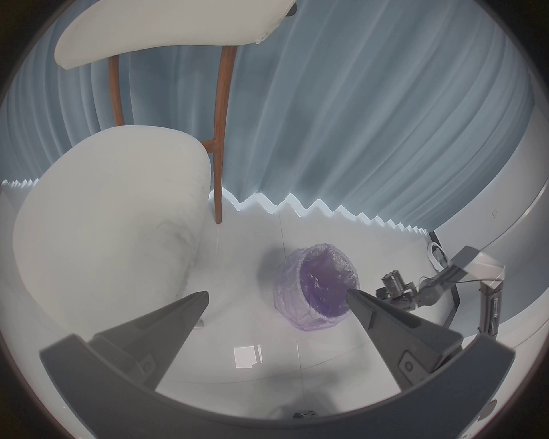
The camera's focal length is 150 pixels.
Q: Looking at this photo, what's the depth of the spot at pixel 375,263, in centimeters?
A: 83.4 cm from the camera.
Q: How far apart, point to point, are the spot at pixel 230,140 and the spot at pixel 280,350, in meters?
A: That's roughly 0.824 m.
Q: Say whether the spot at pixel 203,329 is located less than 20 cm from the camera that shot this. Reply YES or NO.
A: NO.
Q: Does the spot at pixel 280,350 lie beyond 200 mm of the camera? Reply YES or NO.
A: YES.
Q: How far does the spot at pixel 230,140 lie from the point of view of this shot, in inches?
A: Roughly 20.9 in.
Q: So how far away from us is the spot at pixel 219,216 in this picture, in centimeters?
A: It's roughly 61.6 cm from the lens.
